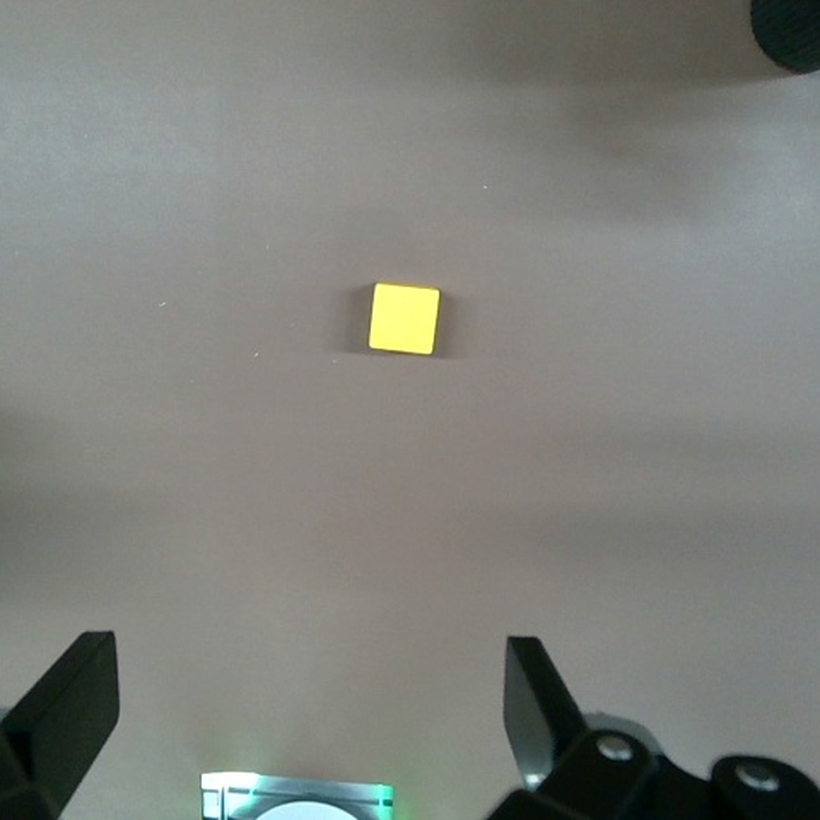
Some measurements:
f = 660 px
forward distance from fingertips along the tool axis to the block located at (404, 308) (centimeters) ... 36.4
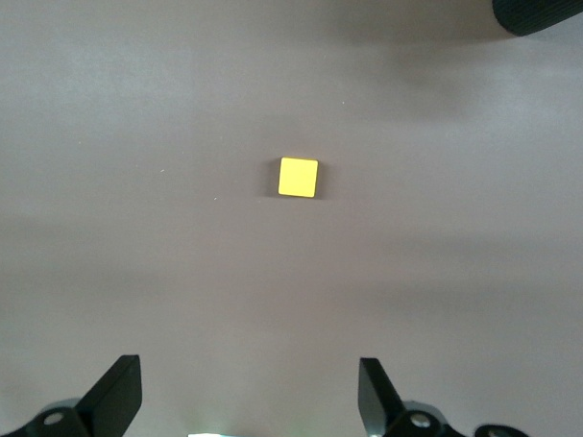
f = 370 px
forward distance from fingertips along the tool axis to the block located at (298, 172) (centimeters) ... 36.2
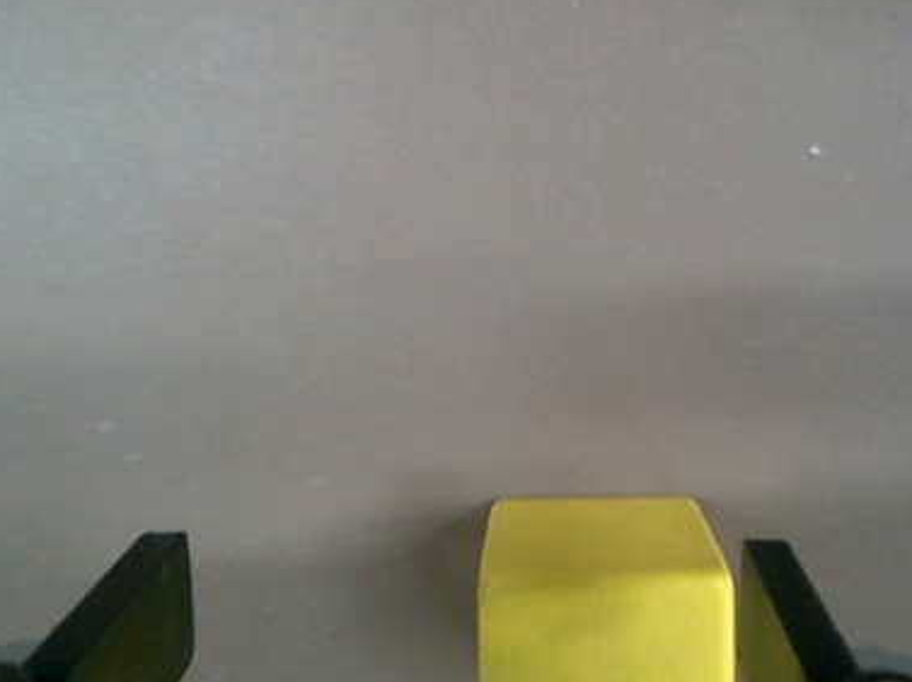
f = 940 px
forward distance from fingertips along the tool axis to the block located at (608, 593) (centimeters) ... 1.5
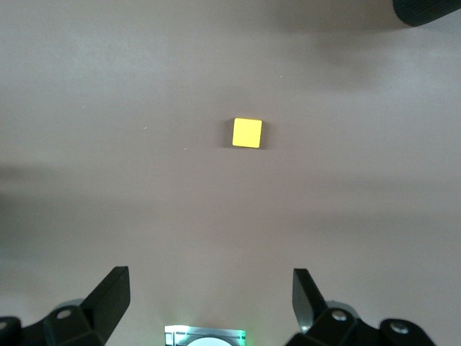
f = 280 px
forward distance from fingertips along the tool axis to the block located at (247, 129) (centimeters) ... 36.2
